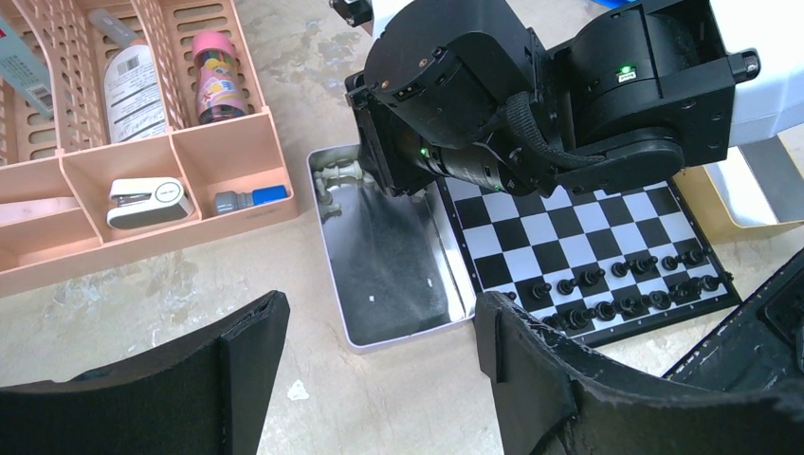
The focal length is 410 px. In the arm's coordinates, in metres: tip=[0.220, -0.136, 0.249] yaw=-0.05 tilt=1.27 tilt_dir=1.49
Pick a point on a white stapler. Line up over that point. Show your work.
White stapler: at (144, 201)
Going straight down, the gripper lands at: (371, 371)
Offset right in the image ≈ -0.201 m
Offset up in the image ≈ 0.129 m
Image right, in the arm's axes = (cos(yaw), sin(yaw)) = (cos(-0.05), sin(-0.05)) = (0.999, -0.050)
Image up, in the arm's axes = (-sin(yaw), cos(yaw)) = (0.050, 0.999)
Move = offset right * image right + offset up * image up = -0.201 * (0.999, -0.050) + 0.129 * (0.050, 0.999) = (-0.194, 0.139) m
New position = tip + move = (0.220, -0.136) + (-0.194, 0.139) = (0.026, 0.003) m
Length of the move = sqrt((-0.194)^2 + 0.139^2) = 0.239 m
Lined up before moving (within 0.02 m)? 0.239 >= 0.02, so no
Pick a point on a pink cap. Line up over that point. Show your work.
Pink cap: at (212, 42)
Going straight down, the gripper lands at: (371, 371)
Offset right in the image ≈ -0.184 m
Offset up in the image ≈ 0.323 m
Image right, in the arm's axes = (cos(yaw), sin(yaw)) = (cos(-0.05), sin(-0.05)) = (0.999, -0.050)
Image up, in the arm's axes = (-sin(yaw), cos(yaw)) = (0.050, 0.999)
Move = offset right * image right + offset up * image up = -0.184 * (0.999, -0.050) + 0.323 * (0.050, 0.999) = (-0.168, 0.332) m
New position = tip + move = (0.220, -0.136) + (-0.168, 0.332) = (0.052, 0.196) m
Length of the move = sqrt((-0.168)^2 + 0.332^2) = 0.372 m
Lined up before moving (within 0.02 m)? 0.372 >= 0.02, so no
